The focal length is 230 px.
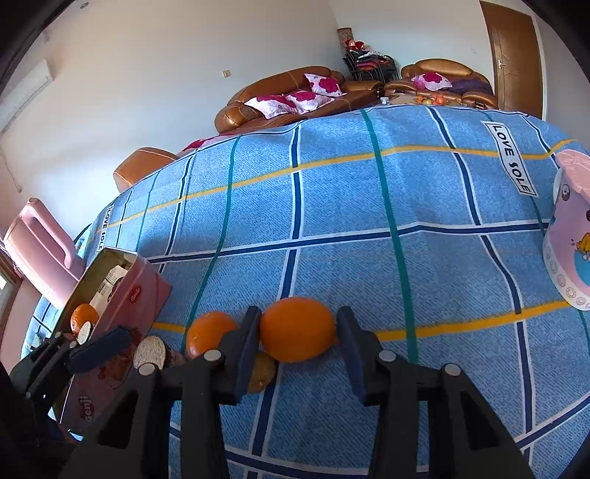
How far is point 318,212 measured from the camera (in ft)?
0.64

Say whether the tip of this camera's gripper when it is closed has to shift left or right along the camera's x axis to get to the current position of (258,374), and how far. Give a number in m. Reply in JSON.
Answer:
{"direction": "left", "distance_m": 0.022}

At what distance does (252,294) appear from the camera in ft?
0.53

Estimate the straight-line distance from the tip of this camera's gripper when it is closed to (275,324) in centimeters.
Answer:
2.9

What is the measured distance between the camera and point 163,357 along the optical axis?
4.45 inches

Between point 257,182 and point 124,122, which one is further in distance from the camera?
point 124,122

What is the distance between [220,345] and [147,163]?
1.21 meters

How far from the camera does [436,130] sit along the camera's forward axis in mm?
166

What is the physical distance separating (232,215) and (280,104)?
2081mm

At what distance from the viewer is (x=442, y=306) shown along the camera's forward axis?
0.363 feet

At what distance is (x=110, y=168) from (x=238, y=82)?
1675mm

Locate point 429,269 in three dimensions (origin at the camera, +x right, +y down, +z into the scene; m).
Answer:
(0.085, 0.010, 0.128)

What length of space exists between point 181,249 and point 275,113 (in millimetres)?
2013

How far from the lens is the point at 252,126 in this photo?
1768 millimetres

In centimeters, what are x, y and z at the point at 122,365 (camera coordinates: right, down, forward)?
(-15.3, 9.8, 13.6)

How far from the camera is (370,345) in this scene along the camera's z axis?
3.05 inches

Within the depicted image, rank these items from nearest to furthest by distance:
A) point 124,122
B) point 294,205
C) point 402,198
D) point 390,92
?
point 402,198, point 294,205, point 124,122, point 390,92

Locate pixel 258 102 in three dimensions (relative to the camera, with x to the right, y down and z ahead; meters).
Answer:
(-0.373, -1.456, 1.810)

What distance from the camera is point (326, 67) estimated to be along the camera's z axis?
2.61 metres

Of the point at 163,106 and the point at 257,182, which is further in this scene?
the point at 163,106

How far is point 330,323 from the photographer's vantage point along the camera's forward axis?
106 mm

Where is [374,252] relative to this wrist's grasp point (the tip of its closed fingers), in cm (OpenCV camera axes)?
(5.3, -3.8, 2.4)

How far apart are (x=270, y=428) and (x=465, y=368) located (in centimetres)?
10.9

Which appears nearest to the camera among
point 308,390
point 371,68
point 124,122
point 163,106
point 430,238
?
point 308,390

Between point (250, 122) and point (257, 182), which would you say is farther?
point (250, 122)

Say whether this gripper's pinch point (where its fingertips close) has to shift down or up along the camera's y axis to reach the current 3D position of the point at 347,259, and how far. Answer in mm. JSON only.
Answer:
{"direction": "up", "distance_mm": 33}

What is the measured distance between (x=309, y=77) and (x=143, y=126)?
2.02 metres
